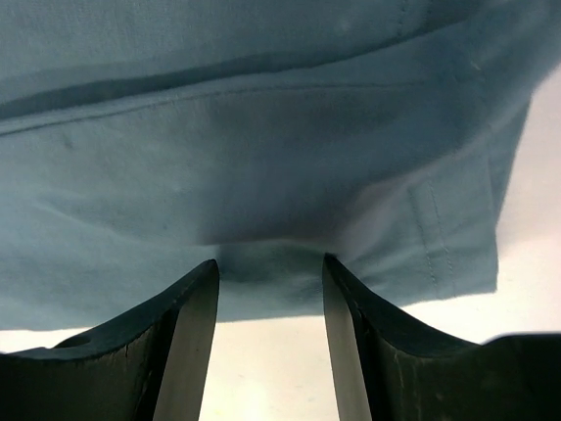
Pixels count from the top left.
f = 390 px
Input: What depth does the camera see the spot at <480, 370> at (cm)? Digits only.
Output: 3.7
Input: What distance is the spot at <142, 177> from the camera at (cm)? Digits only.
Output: 13.0
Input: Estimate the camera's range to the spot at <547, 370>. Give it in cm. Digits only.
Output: 3.0
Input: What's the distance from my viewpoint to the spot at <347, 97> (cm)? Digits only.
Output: 11.0
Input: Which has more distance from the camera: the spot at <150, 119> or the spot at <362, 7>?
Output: spot at <150, 119>
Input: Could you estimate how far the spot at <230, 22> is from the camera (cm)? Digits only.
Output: 9.8
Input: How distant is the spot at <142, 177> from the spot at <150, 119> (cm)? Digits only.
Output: 2.2
